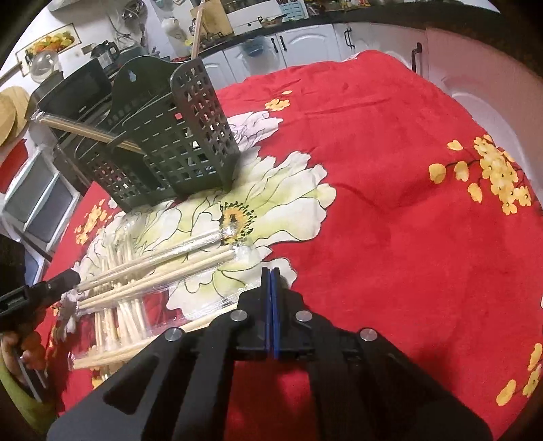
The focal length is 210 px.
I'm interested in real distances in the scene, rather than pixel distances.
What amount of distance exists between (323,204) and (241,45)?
160.4 cm

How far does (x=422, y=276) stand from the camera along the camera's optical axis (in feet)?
0.30

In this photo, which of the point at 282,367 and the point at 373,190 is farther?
the point at 373,190

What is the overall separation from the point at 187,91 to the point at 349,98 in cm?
19.6

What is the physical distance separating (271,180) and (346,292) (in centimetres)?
10.9

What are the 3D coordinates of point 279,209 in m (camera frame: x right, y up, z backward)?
(0.007, 0.010, -0.153)

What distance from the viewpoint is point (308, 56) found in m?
1.12

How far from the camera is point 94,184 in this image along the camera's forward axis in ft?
1.33

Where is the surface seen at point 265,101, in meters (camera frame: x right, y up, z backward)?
(-0.007, 0.195, -0.295)

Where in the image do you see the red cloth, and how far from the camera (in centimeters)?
[407,203], 12.0 centimeters

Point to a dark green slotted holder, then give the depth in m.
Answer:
(177, 145), 0.159 m

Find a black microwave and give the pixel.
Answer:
(77,89)

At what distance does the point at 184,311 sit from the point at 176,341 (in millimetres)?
75

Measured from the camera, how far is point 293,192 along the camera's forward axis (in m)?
0.16

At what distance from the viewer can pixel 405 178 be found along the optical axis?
0.418 feet

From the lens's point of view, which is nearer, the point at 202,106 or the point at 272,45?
the point at 202,106

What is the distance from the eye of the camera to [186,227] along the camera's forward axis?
175mm

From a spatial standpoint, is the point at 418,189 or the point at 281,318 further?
the point at 418,189

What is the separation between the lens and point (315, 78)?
11.53 inches

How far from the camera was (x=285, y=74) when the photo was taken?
0.38 meters
